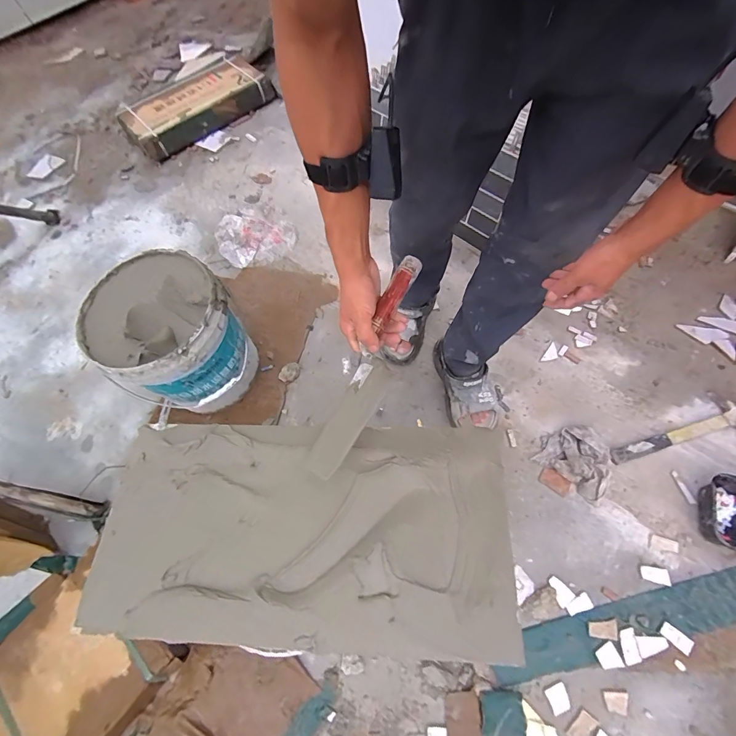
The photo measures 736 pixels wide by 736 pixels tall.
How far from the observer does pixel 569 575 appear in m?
0.820

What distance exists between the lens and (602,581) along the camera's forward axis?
2.650ft

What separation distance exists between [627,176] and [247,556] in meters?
0.733

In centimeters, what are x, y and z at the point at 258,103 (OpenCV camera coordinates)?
(-47.1, -113.2, 163.8)

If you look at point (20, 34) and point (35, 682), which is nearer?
point (35, 682)

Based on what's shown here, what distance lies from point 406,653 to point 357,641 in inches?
2.43

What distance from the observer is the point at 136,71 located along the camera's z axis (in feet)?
5.792

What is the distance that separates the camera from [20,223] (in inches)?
54.19

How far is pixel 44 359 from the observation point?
3.866ft

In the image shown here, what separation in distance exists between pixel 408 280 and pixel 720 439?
2.980 feet

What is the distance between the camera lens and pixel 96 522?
938 mm

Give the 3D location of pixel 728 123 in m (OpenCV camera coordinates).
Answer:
(0.316, -0.214, 0.335)

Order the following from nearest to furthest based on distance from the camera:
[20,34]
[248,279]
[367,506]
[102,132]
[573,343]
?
[367,506] → [573,343] → [248,279] → [102,132] → [20,34]

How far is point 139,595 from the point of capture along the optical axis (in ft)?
1.744

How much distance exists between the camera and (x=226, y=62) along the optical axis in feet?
5.423

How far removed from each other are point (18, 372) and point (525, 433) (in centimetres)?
146.8

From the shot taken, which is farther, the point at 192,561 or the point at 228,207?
the point at 228,207

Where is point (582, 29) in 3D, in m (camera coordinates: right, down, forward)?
(0.210, -0.331, 0.374)

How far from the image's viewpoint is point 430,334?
3.667 ft

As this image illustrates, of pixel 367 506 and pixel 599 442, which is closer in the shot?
pixel 367 506

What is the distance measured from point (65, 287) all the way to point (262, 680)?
1.328 m

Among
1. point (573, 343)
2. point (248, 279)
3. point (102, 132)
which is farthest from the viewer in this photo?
point (102, 132)

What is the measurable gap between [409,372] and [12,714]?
109.8 centimetres
